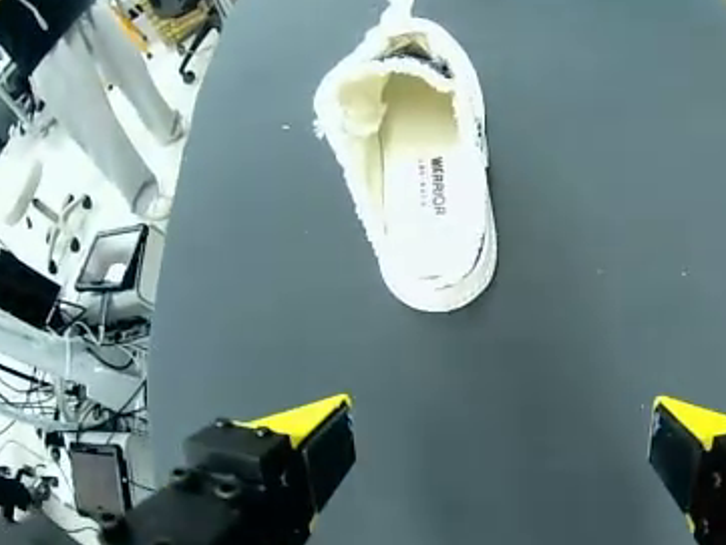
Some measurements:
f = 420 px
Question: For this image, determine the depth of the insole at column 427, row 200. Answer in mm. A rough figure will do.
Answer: Approximately 281 mm

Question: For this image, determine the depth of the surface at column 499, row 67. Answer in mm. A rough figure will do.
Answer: Approximately 342 mm

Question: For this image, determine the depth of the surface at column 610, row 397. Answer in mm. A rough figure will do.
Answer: Approximately 213 mm

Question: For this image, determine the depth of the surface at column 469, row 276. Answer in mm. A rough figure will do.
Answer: Approximately 249 mm

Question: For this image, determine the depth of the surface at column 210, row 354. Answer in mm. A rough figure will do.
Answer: Approximately 317 mm

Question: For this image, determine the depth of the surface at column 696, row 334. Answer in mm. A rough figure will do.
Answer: Approximately 205 mm

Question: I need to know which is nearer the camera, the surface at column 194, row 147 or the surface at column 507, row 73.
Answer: The surface at column 507, row 73

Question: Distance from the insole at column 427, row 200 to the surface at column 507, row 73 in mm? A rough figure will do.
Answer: Approximately 165 mm

